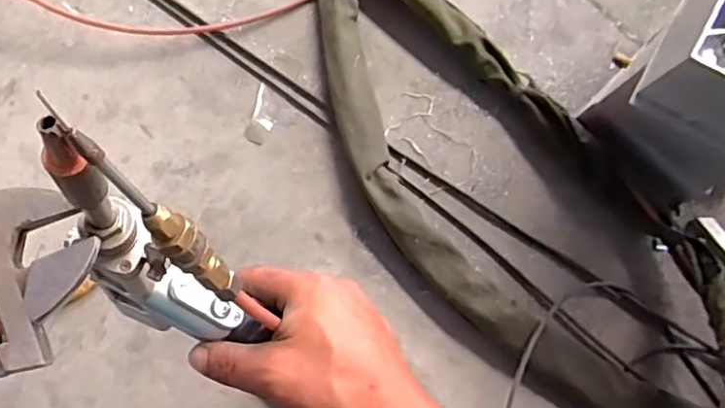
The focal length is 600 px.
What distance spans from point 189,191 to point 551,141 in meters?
0.44

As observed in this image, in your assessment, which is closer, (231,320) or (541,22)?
(231,320)

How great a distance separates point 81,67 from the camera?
739mm

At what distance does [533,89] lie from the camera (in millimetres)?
748

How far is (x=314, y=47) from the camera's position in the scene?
774 millimetres

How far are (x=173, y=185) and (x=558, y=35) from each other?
532 millimetres

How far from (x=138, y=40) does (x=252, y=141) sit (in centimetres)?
20.7

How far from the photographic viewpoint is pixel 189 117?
2.414 ft

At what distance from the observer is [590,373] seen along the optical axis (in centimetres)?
68.6

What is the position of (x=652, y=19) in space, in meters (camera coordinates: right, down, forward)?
(0.384, -0.251, 0.854)

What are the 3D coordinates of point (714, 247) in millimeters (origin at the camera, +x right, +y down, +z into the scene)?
(398, 48, 748)

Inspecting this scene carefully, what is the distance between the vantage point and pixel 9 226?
243 mm

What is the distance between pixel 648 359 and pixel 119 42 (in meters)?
0.75

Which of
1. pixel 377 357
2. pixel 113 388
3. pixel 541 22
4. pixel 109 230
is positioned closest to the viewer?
pixel 109 230

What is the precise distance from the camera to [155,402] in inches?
26.06

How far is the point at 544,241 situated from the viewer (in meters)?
0.74

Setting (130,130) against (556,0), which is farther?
(556,0)

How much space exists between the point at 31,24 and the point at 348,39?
427 millimetres

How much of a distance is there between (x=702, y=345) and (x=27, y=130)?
0.84m

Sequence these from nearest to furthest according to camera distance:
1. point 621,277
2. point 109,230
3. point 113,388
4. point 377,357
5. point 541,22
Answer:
point 109,230 < point 377,357 < point 113,388 < point 621,277 < point 541,22

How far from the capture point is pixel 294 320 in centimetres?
33.4

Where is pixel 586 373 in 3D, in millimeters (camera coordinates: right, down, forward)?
(235, 181, 686)
